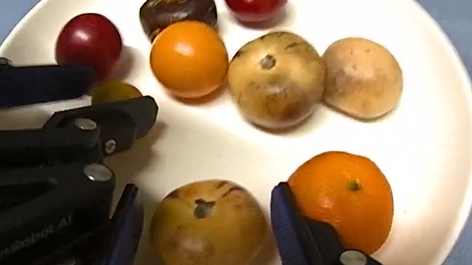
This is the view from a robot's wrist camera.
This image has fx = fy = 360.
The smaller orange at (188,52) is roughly 0.04 meters across.
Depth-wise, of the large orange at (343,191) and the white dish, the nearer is the large orange.
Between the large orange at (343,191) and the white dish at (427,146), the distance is 0.07 meters.
